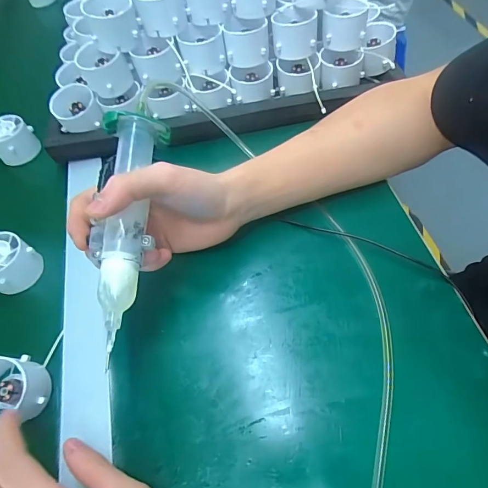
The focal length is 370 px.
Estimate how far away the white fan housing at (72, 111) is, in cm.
42.4
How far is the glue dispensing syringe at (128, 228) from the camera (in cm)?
26.6
